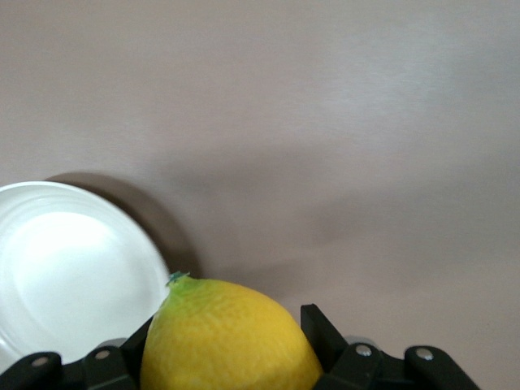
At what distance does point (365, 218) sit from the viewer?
254mm

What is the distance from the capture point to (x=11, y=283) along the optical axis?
29.0 centimetres

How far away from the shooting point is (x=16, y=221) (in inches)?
10.79

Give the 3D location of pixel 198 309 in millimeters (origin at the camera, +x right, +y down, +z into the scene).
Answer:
(-24, 43, 119)

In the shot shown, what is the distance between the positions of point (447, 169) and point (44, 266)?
1.160 ft

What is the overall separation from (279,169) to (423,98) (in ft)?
0.39

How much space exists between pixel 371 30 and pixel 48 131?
27.0 centimetres

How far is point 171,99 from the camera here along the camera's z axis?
25.0cm

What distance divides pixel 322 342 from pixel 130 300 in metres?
0.22

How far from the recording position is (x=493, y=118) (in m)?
0.23

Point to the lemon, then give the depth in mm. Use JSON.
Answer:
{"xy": [231, 334], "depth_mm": 110}

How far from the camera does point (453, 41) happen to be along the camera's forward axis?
22.3cm

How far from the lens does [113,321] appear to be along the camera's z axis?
0.28 meters

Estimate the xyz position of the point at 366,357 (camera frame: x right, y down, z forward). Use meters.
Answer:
(0.035, 0.055, 0.106)

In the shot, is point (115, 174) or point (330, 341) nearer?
point (330, 341)

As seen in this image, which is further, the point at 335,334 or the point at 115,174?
the point at 115,174

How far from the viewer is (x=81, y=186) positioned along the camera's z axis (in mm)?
271

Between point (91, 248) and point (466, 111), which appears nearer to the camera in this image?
point (466, 111)
